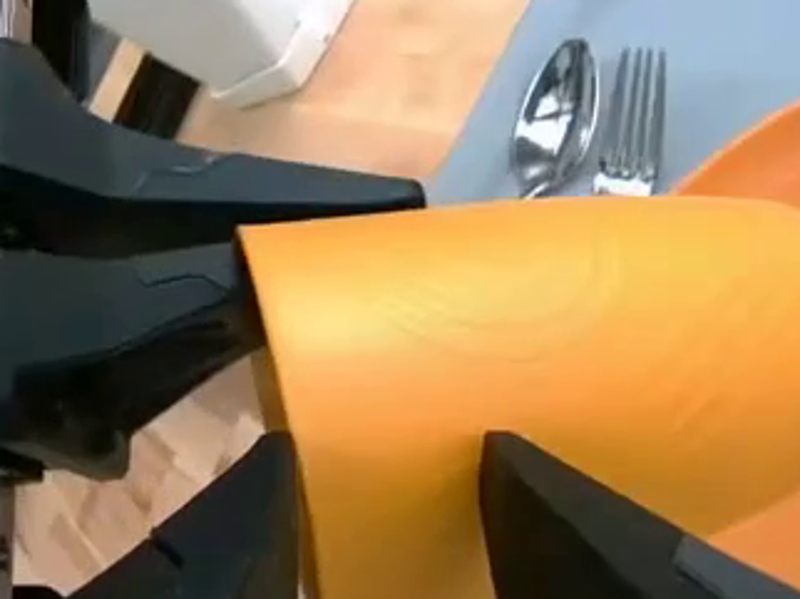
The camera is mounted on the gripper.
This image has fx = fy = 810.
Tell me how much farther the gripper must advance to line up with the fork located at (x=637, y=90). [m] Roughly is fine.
0.25 meters
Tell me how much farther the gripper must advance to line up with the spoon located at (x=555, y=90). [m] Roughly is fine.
0.26 meters
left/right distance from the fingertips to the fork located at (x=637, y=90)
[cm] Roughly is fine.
Right by 12 centimeters
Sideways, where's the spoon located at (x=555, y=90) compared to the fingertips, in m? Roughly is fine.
Right by 0.09 meters
